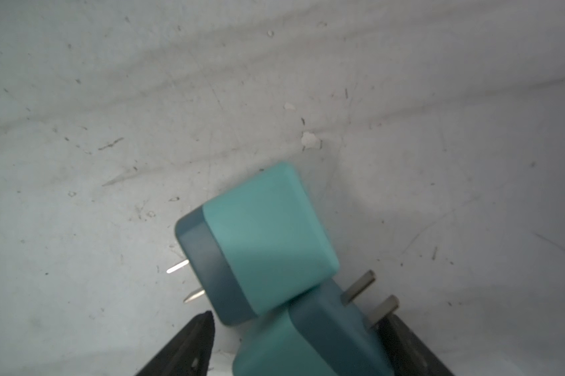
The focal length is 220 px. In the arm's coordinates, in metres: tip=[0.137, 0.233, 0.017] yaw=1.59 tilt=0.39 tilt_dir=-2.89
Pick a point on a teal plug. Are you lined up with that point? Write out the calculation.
Teal plug: pixel (312, 350)
Spot straight below the gripper: (297, 326)
Error right in the image ≈ 0.007 m
Error up in the image ≈ 0.006 m, ignoring height (the point only appears below the landing spot because of the viewpoint)
Image right, in the arm's axes = (cos(yaw), sin(yaw)) = (cos(1.59), sin(1.59)) = (-0.019, 1.000)
Image up, in the arm's axes = (-sin(yaw), cos(yaw)) = (-1.000, -0.019)
Move = error right * image right + error up * image up = 0.007 * (-0.019, 1.000) + 0.006 * (-1.000, -0.019) = (-0.006, 0.007) m
Target = tip + move = (0.137, 0.233) + (-0.006, 0.007) = (0.131, 0.240) m
Length of the move = sqrt((-0.006)^2 + 0.007^2) = 0.009 m
Lined up (within 0.02 m)? 0.009 < 0.02, so yes
